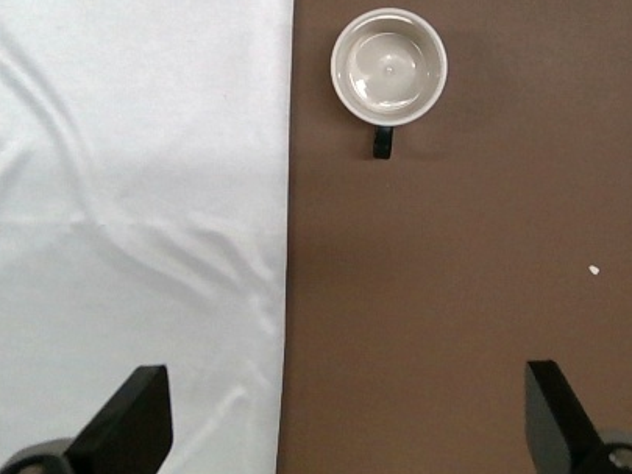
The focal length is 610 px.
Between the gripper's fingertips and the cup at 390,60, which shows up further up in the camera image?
the cup at 390,60
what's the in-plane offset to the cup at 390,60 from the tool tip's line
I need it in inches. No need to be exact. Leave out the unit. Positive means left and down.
(-1, -4)
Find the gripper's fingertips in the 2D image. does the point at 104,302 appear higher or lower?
higher
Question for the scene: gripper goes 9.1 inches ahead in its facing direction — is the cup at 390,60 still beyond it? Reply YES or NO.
YES
